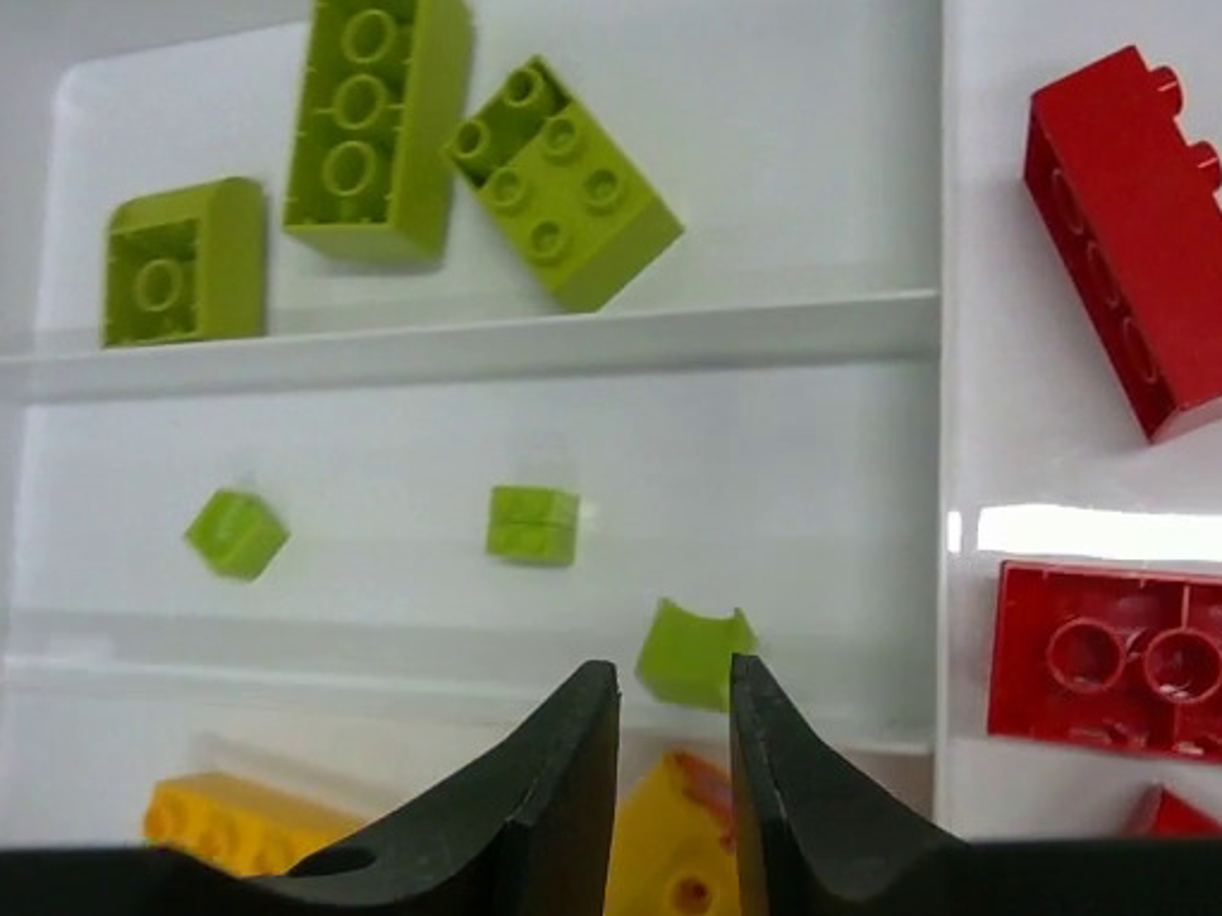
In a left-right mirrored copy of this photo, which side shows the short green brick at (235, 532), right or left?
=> Right.
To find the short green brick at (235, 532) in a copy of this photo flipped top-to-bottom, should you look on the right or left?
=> Left.
